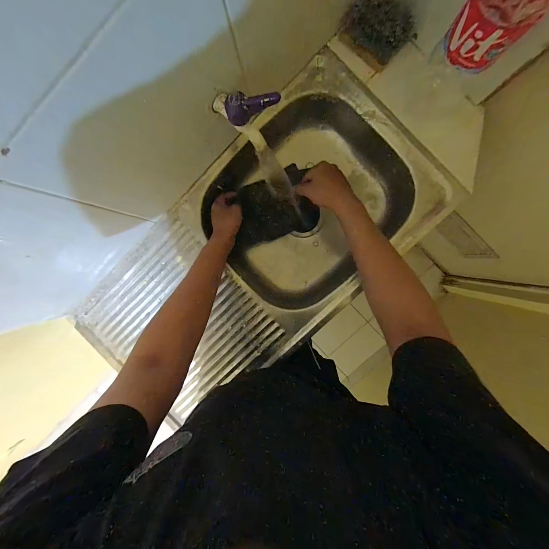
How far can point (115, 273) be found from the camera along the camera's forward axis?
0.56 meters

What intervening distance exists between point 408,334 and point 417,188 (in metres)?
0.30

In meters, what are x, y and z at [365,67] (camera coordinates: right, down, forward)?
(0.174, -0.396, 0.470)

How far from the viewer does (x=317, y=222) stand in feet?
2.09

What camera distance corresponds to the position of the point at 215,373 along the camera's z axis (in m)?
0.55

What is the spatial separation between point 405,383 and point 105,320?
62.0cm

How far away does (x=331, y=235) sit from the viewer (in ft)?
2.06

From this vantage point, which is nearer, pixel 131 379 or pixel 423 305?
pixel 131 379

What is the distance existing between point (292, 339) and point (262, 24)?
2.004ft

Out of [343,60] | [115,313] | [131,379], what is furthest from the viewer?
[115,313]

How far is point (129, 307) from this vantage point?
0.57 meters

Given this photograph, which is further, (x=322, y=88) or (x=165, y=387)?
(x=322, y=88)

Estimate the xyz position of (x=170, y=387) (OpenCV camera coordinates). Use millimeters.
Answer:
(-150, 164, 356)

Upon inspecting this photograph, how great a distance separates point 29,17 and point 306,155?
1.703ft

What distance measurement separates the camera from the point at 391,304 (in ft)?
1.34

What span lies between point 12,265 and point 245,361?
433 mm

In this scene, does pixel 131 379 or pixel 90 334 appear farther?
pixel 90 334

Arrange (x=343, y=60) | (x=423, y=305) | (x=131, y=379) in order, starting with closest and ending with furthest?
(x=131, y=379) < (x=423, y=305) < (x=343, y=60)

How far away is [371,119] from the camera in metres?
0.49

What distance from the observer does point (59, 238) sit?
44.3 centimetres

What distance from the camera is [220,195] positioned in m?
0.56

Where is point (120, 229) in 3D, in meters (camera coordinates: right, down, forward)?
(-0.283, -0.083, 0.453)

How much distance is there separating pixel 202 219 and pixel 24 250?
0.29 metres
